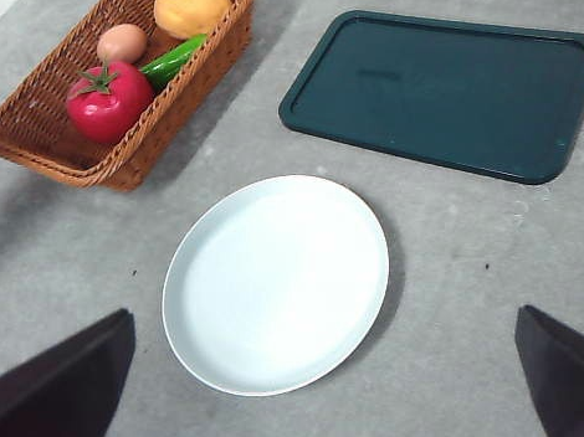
[INFO] the plate width across (m): 0.186
[INFO] the plate at pixel column 276, row 283 distance from the dark tray at pixel column 446, row 92 (m): 0.231
